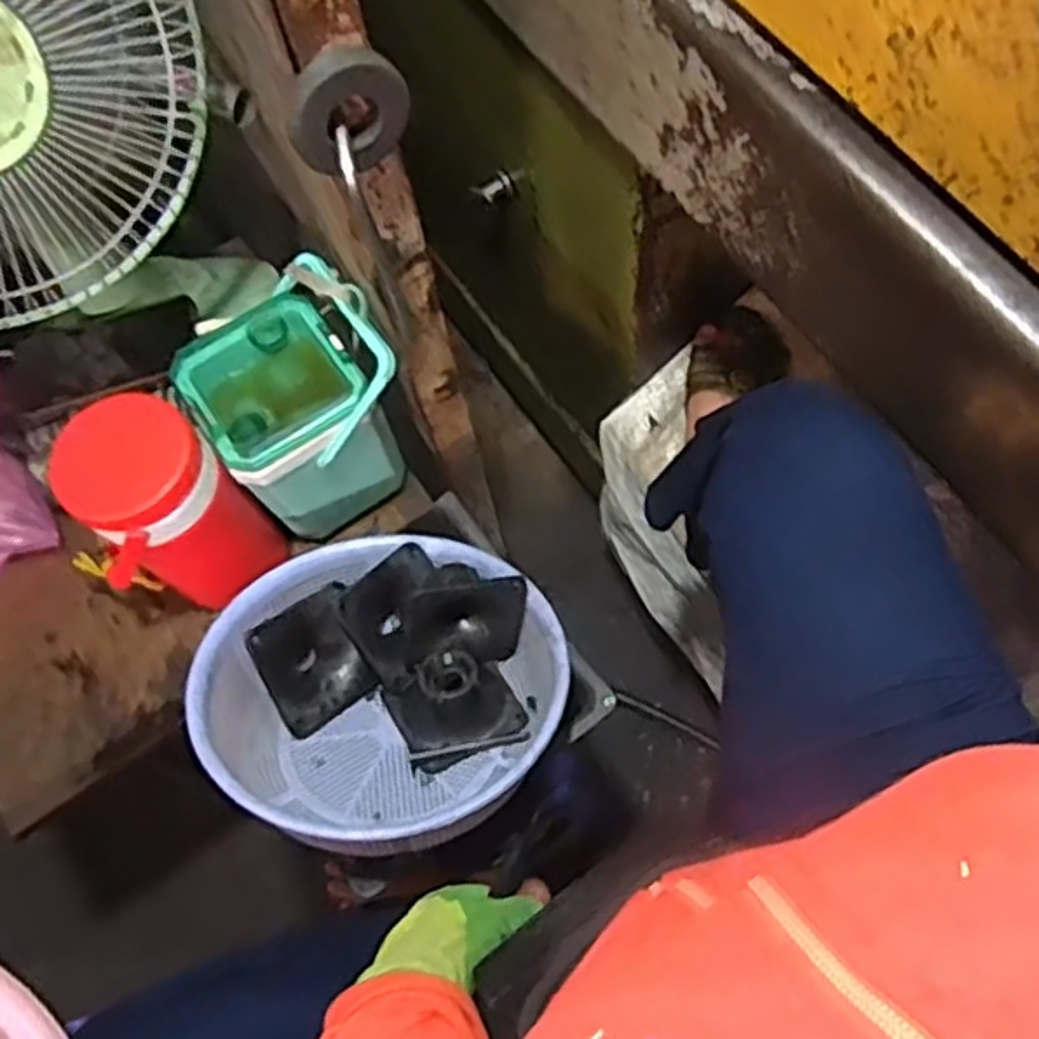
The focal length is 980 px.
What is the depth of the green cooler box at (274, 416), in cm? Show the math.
Edge pixels: (246, 311), (389, 500)
True size ≈ 19.4 cm
Size in the image = √((389 - 246)² + (500 - 311)²) = 237 px
Depth = focal length × true size / size in the image = 980 × 19.4 / 237 = 80.2 cm
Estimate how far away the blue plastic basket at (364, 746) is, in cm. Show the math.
Edge pixels: (184, 696), (570, 696)
True size ≈ 28.9 cm
Size in the image = 570 - 184 = 386 px
Depth = focal length × true size / size in the image = 980 × 28.9 / 386 = 73.4 cm
